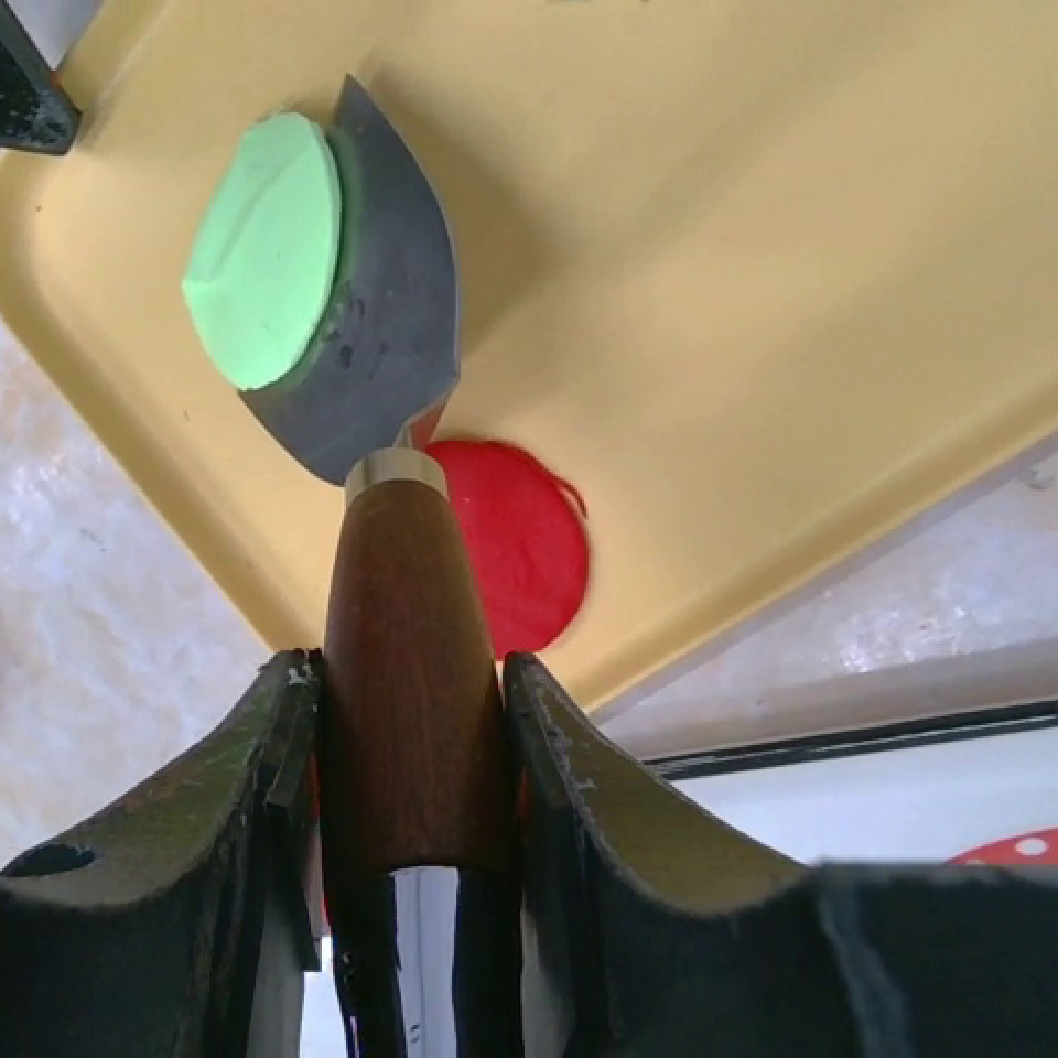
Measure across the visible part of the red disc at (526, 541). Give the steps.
Physical span ≈ 5.6 cm
Endpoints: (492, 441), (559, 637)
Span in pixels = √((559 - 492)² + (637 - 441)²) = 207 px
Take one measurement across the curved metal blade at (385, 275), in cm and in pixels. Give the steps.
Physical span ≈ 7.7 cm
Endpoints: (322, 474), (420, 168)
Span in pixels = √((420 - 322)² + (474 - 168)²) = 321 px
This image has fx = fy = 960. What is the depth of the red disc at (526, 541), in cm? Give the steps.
Depth = focal length × physical span / span in pixels = 960 × 5.6 / 207 = 26.0 cm
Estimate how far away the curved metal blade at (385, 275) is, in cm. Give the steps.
Depth = focal length × physical span / span in pixels = 960 × 7.7 / 321 = 23.0 cm
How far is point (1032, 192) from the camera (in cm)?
19.4
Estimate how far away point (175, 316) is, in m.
0.282
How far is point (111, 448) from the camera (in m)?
0.287
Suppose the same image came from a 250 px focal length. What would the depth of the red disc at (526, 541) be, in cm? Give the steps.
Depth = focal length × physical span / span in pixels = 250 × 5.6 / 207 = 6.8 cm
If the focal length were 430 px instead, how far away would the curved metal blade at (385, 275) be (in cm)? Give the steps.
Depth = focal length × physical span / span in pixels = 430 × 7.7 / 321 = 10.3 cm
